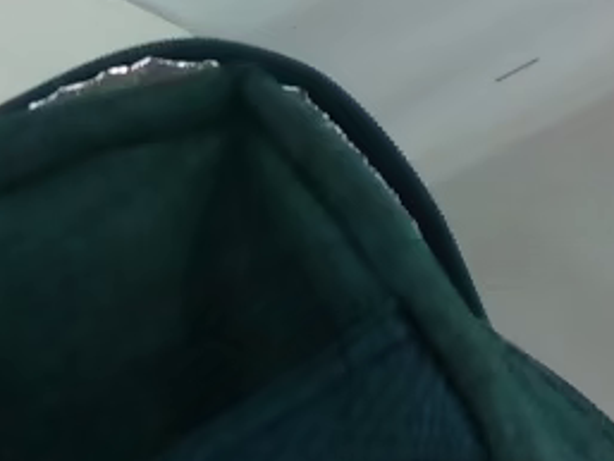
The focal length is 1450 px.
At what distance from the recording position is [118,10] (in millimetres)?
783

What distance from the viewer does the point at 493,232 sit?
59.23 inches

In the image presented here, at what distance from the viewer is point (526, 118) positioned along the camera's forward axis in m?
1.408

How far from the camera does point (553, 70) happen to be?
1.277 meters

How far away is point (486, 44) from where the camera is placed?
43.92 inches

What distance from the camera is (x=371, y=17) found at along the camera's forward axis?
3.122 ft
